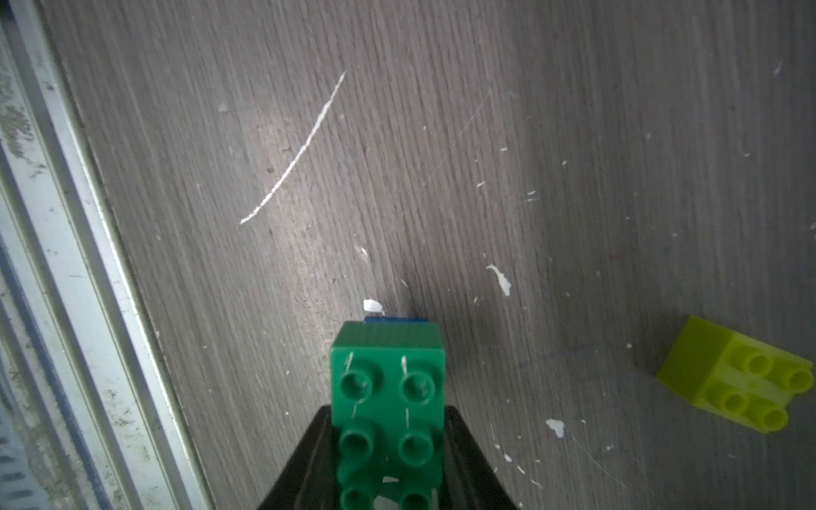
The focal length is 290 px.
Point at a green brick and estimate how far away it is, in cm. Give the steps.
Pixel: (386, 360)
Endpoints: (331, 415), (443, 415)
Size in pixels = 443 − 331 = 112 px
Actual size ≈ 3.1 cm
Depth = focal length × actual size / size in pixels = 290 × 3.1 / 112 = 8.0 cm
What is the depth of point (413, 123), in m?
0.12
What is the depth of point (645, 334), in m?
0.13
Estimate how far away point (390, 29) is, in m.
0.12
